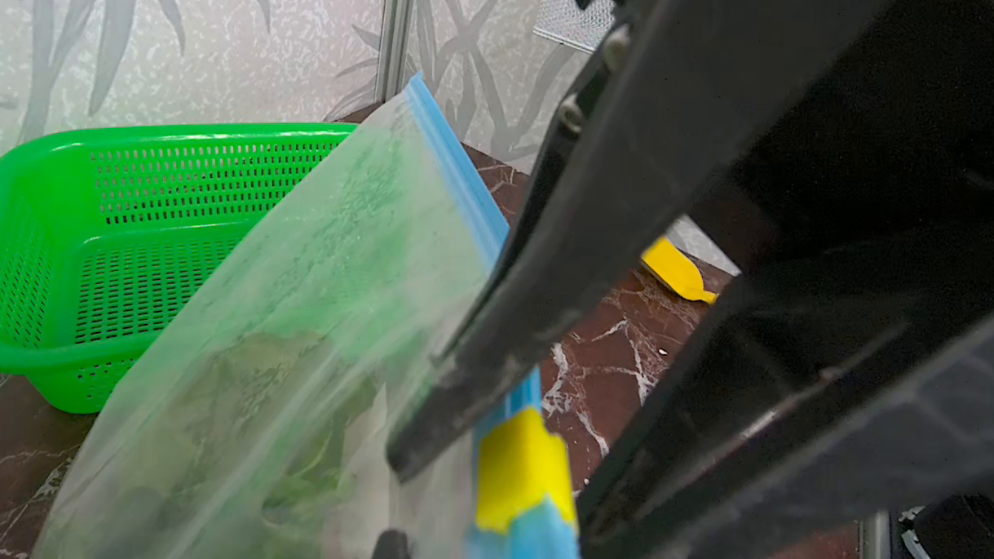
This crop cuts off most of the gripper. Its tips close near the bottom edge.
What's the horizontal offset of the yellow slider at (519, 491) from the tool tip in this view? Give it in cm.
Right 1.2 centimetres.
